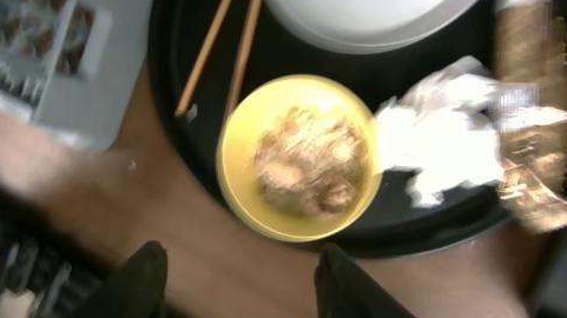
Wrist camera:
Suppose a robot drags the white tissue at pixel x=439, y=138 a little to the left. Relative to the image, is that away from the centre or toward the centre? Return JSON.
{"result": "toward the centre"}
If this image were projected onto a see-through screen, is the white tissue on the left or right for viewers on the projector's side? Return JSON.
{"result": "right"}
